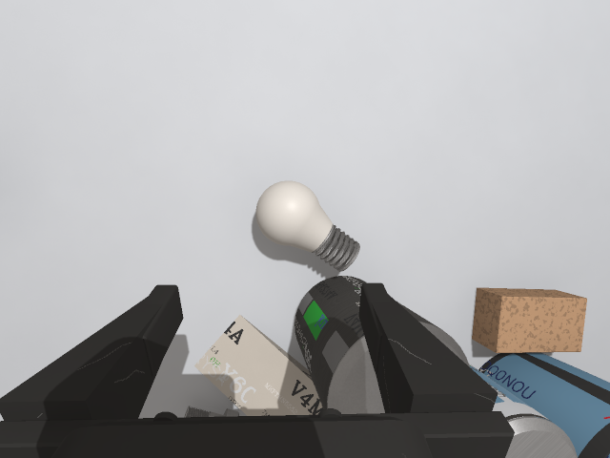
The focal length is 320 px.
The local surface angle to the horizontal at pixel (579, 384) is 88 deg.
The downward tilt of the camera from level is 79 deg.
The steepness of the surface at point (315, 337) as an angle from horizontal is 90 deg.
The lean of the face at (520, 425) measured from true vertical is 45 deg.
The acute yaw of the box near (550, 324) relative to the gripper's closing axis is 4 deg.
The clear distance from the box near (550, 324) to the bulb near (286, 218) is 122 millimeters.
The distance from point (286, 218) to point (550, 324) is 232 millimeters.
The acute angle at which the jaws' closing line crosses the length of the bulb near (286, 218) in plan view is 36 deg.
